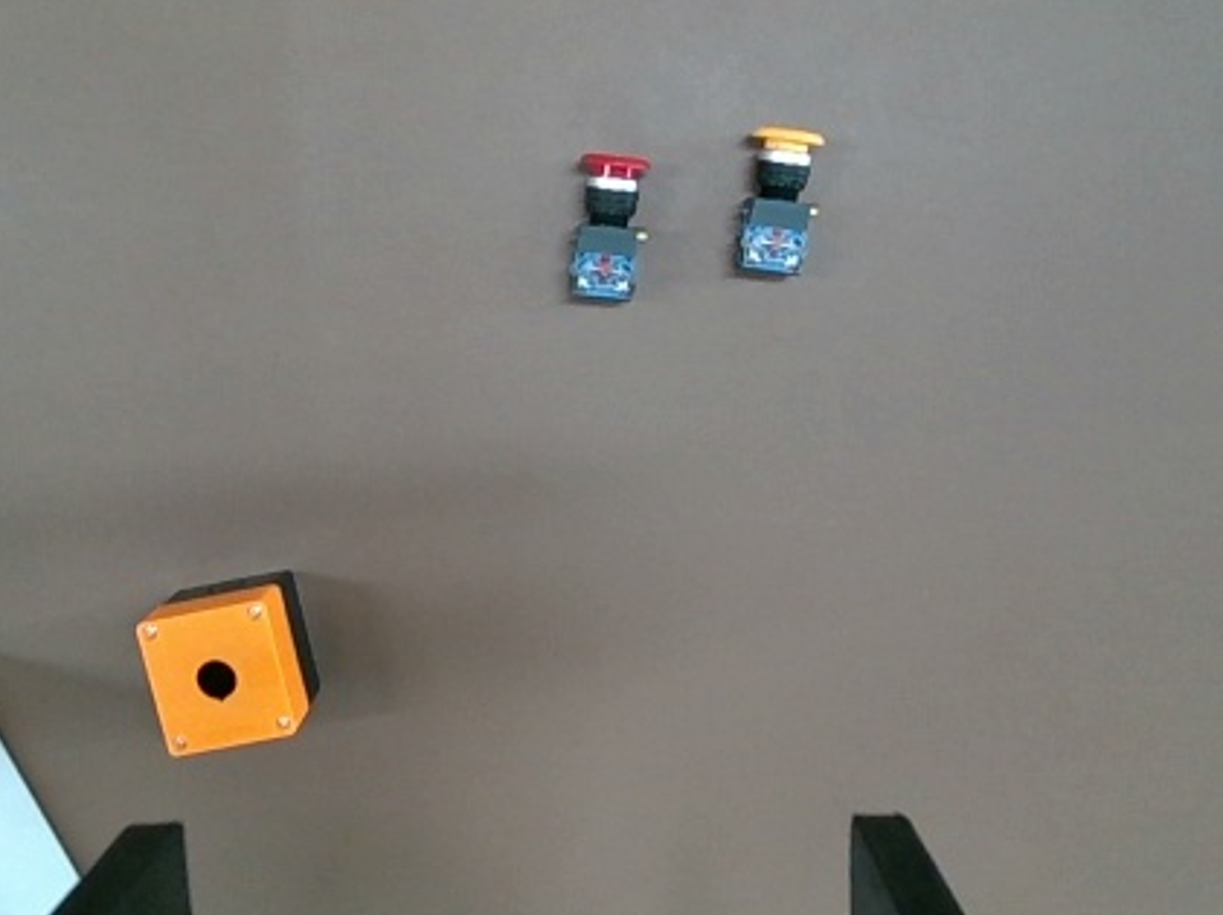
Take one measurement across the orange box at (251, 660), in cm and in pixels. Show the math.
Real size ~ 8.5 cm
Endpoints: (149, 681), (308, 649)
Size in the image = sqrt((308 - 149)**2 + (681 - 649)**2) = 162 px
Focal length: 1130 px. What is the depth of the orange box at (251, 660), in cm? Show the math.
Distance from the camera = focal length * real size / size in the image = 1130 * 8.5 / 162 = 59.3 cm
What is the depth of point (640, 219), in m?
0.631
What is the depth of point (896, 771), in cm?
68.3
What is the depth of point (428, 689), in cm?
67.1
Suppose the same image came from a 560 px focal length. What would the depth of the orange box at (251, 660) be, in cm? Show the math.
Distance from the camera = focal length * real size / size in the image = 560 * 8.5 / 162 = 29.4 cm
